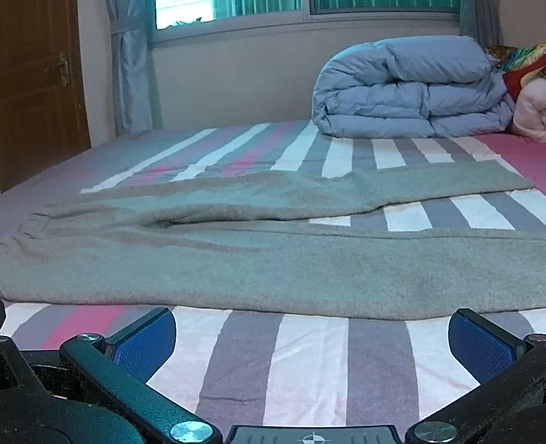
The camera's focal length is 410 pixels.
Judging by depth only, is the spot at (70, 187) nearer to the viewer than the spot at (191, 221)? Answer yes or no. -> No
Is the spot at (179, 373) nearer than 13 cm to the camera or not? Answer yes or no. -> No
The spot at (335, 235): more than 20 cm from the lens or not? Answer yes or no. -> Yes
